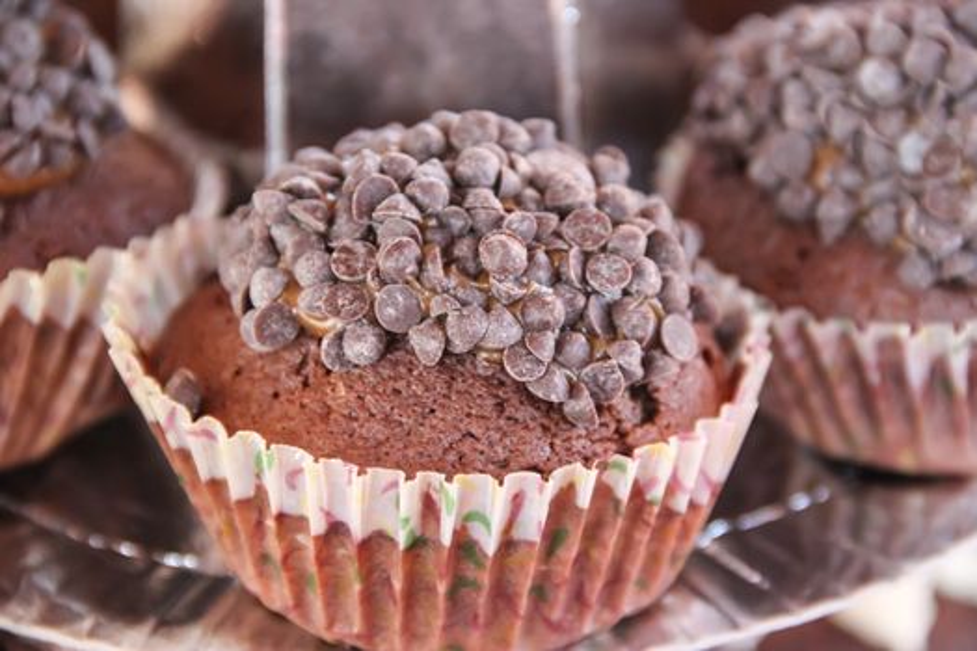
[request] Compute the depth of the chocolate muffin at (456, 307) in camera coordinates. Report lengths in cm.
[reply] 20.4
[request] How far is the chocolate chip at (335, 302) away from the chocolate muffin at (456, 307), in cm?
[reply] 1.3
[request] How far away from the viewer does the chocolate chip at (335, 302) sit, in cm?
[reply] 20.6
